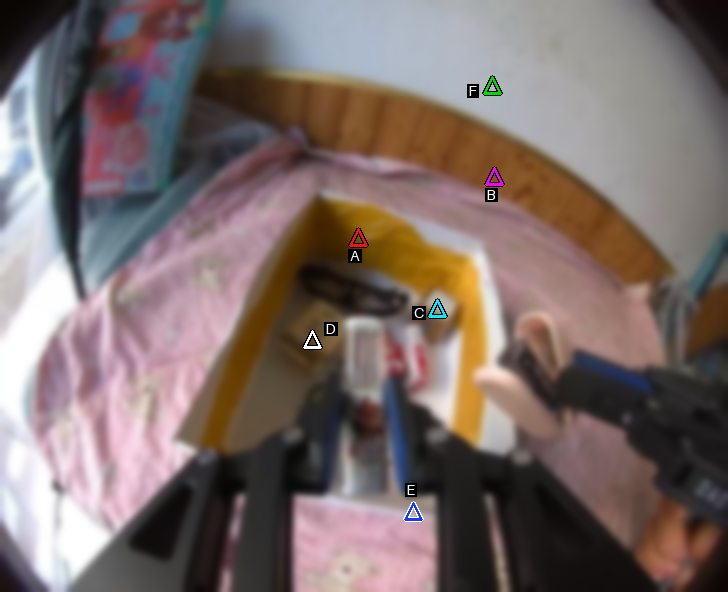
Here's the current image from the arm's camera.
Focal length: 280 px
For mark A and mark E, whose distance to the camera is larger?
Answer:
mark A
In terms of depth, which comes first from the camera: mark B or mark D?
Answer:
mark D
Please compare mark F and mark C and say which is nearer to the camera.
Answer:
mark C
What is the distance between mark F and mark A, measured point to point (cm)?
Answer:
roughly 51.2 centimetres
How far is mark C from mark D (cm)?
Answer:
roughly 15.5 centimetres
